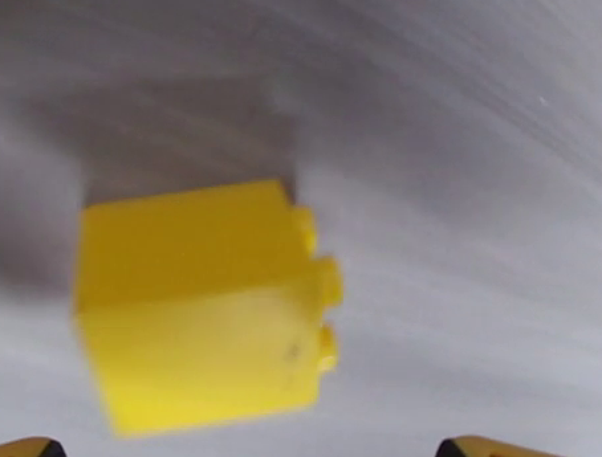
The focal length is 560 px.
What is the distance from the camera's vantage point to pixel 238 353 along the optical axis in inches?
3.47

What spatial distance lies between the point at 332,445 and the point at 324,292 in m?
0.098

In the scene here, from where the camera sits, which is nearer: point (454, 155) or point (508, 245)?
point (454, 155)

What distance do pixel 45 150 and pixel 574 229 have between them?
137 mm

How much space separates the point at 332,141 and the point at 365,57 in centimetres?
1.8

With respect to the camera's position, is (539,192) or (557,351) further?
(557,351)

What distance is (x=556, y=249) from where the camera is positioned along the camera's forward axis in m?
0.147

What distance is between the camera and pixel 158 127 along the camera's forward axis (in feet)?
0.318

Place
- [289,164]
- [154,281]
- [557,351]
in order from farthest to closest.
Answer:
[557,351] → [289,164] → [154,281]

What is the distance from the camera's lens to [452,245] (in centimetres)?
13.4

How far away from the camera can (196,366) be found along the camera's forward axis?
0.286 ft

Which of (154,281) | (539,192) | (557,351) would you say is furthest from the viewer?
(557,351)

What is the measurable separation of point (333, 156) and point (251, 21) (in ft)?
0.106

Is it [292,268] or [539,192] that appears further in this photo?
[539,192]

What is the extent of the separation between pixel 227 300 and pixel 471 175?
69mm

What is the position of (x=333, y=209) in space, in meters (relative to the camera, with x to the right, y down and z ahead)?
(0.007, -0.004, 0.118)

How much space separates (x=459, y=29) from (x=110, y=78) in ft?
0.221

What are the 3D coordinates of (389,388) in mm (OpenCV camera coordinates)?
(27, 47, 158)

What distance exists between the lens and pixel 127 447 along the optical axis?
14.3 centimetres

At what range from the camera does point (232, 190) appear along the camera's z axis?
106 mm

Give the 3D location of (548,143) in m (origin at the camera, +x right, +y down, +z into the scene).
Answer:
(0.061, -0.020, 0.125)

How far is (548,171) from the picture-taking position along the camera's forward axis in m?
0.130

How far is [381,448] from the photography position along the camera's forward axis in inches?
7.00
